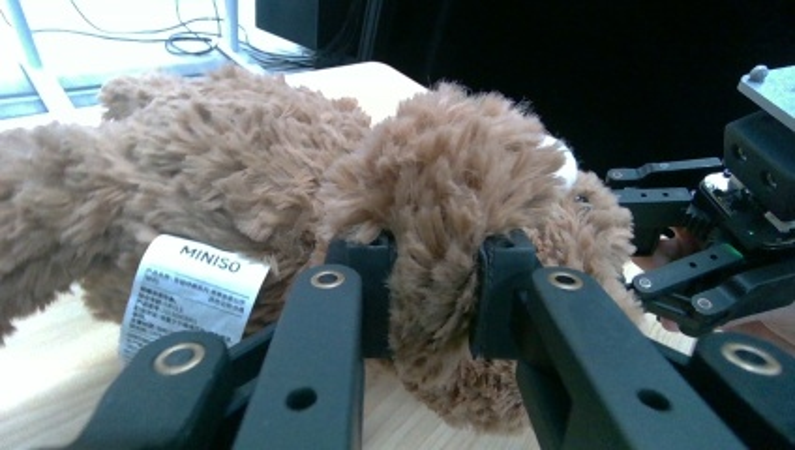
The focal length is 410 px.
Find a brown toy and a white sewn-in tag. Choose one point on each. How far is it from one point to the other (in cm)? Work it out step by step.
Brown toy: at (244, 164), depth ≈ 12.4 cm
White sewn-in tag: at (197, 284), depth ≈ 11.3 cm
Difference across the image ≈ 3.6 cm
Depth difference = 12.4 - 11.3 = 1.1 cm
Distance = sqrt(difference across the image^2 + depth difference^2) = sqrt(3.6^2 + 1.1^2) = 3.8 cm
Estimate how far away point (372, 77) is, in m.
0.590
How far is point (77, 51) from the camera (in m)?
1.642
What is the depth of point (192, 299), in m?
0.113
